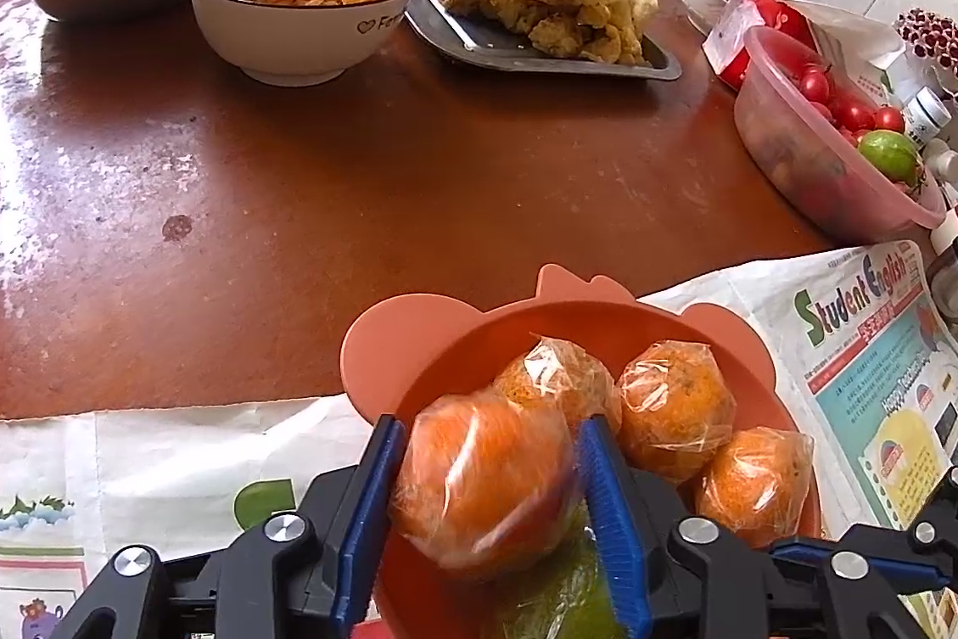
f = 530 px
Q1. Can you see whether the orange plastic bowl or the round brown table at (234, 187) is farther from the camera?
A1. the round brown table

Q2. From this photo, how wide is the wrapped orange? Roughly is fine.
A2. about 4 centimetres

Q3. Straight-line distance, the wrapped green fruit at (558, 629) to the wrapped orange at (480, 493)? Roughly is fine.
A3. about 4 centimetres

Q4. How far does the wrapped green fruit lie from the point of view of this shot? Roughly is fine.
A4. about 10 centimetres

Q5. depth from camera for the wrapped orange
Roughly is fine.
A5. about 10 centimetres

